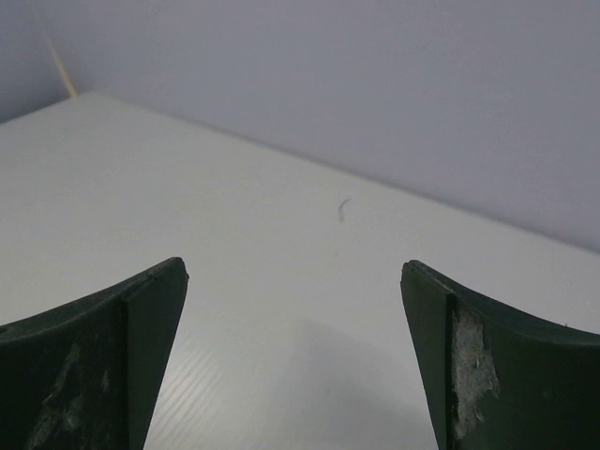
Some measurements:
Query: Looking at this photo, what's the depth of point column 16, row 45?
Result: approximately 20.7 in
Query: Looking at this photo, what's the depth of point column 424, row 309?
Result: approximately 4.7 in
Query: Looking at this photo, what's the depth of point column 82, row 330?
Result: approximately 3.2 in
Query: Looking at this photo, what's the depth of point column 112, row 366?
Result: approximately 3.7 in
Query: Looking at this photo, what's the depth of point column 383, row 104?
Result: approximately 12.7 in
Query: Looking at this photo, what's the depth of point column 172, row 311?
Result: approximately 5.3 in
